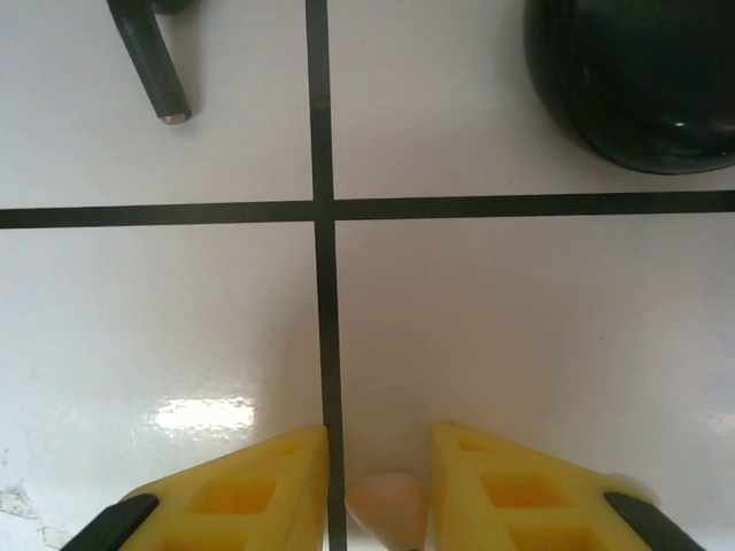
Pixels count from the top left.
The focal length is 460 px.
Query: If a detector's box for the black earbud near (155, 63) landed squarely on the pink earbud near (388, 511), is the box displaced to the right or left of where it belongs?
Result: Right
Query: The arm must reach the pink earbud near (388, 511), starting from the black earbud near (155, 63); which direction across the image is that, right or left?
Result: Right
